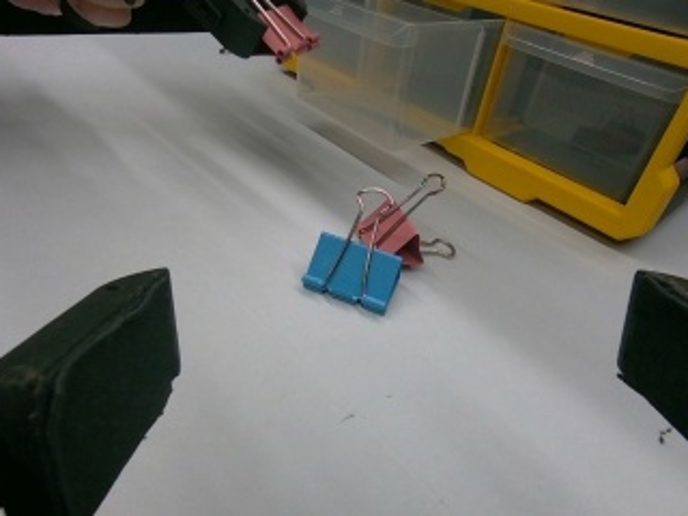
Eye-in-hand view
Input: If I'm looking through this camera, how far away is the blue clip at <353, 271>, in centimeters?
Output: Around 21.9 cm.
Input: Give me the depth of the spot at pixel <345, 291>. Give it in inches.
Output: Around 8.5 in.
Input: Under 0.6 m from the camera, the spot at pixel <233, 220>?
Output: Yep.
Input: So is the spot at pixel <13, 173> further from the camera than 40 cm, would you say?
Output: Nope.
